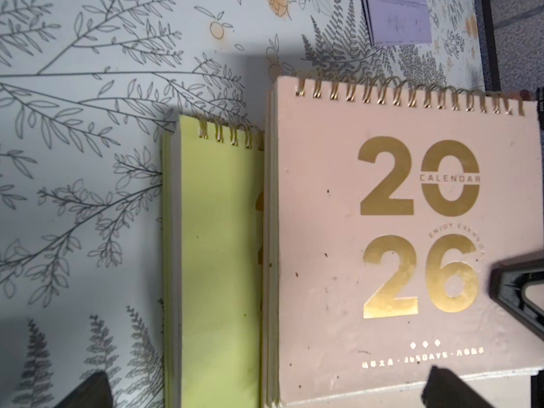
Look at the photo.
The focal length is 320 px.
What's the range from the camera to the point at x=281, y=164? Tell me briefly.
Answer:
About 139 millimeters from the camera.
Guess how far the point at x=368, y=272 is from the lens. Tell me briefly.
Answer:
It's 147 millimeters away.
The point at x=264, y=202 and the point at x=90, y=100: which of them is farther from the lens? Tell me briefly.
Answer:
The more distant is the point at x=264, y=202.
what is distance of the point at x=446, y=128 to the camera
Tell me briefly.
Answer:
About 162 millimeters.
Between the point at x=477, y=42 and the point at x=158, y=55, which is nearer the lens? Tell me briefly.
Answer:
It's the point at x=158, y=55.
How far is the point at x=368, y=272 located from the point at x=281, y=164? Tell me briefly.
Answer:
It comes to 60 millimeters.
